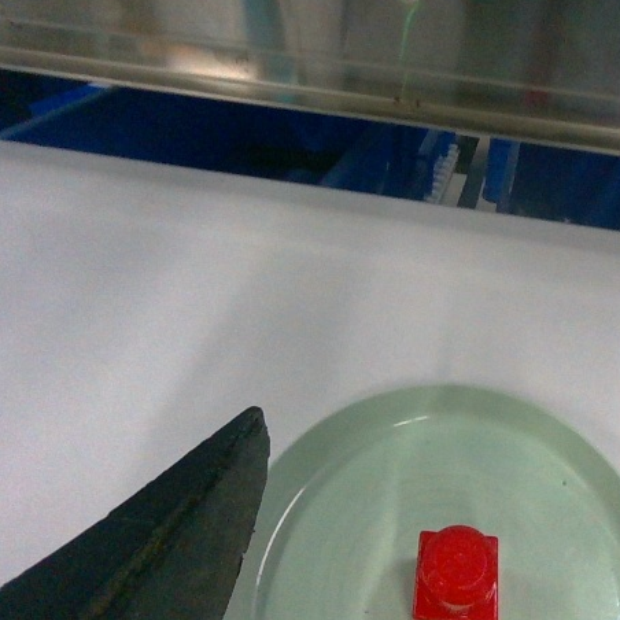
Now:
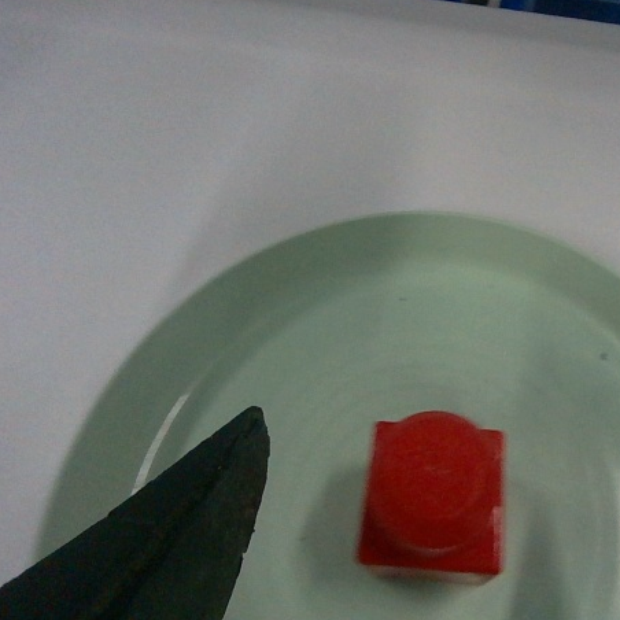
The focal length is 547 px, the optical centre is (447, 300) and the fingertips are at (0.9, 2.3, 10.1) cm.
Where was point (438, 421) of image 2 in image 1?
[460, 532]
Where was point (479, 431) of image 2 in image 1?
[484, 536]
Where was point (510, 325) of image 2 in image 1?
[502, 461]
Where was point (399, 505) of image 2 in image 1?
[440, 580]
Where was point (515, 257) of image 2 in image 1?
[504, 412]
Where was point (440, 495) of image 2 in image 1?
[462, 574]
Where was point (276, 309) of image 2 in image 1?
[346, 448]
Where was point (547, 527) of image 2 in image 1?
[526, 598]
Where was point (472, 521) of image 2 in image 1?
[481, 591]
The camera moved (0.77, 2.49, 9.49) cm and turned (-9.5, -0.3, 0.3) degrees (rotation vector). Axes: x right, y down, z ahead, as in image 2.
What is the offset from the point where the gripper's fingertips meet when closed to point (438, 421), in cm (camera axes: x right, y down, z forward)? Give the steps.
In image 1: (460, 532)
Lens distortion: small
With the camera's turn undone = (460, 532) rotated by (9.5, 0.3, -0.3) degrees = (463, 431)
Parallax in x = 463 - 438 = 25 px
Pixels from centre = 463 - 447 = 16 px
Depth = (focal length * move right - pixels from centre * move ahead) / parallax = (547 * 0.77 - 16 * 9.49) / 25 = (421.19 - 151.84) / 25 = 269.35 / 25 = 10.8 cm
Right of the camera = (x - centre x) * depth / focal length = (438 - 447) * 10.8 / 547 = -0.2 cm
Down from the camera = (y - centre y) * depth / focal length = (421 - 300) * 10.8 / 547 = 2.4 cm
Offset = (right, down, depth) - fingertips = (-0.2, 2.4, 10.8) - (0.9, 2.3, 10.1) = (-1.1, 0.1, 0.7) cm
Between the fingers? maybe
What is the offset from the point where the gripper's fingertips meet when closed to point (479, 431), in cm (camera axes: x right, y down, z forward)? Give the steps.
In image 1: (484, 536)
Lens distortion: small
With the camera's turn undone = (484, 536) rotated by (9.5, 0.3, -0.3) degrees = (486, 435)
Parallax in x = 486 - 479 = 7 px, too small to triangulate
Depth by eye: about 10.6 cm
Right of the camera = (x - centre x) * depth / focal length = (479 - 447) * 10.6 / 547 = 0.6 cm
Down from the camera = (y - centre y) * depth / focal length = (431 - 300) * 10.6 / 547 = 2.5 cm
Offset = (right, down, depth) - fingertips = (0.6, 2.5, 10.6) - (0.9, 2.3, 10.1) = (-0.3, 0.2, 0.5) cm
Between the fingers? yes
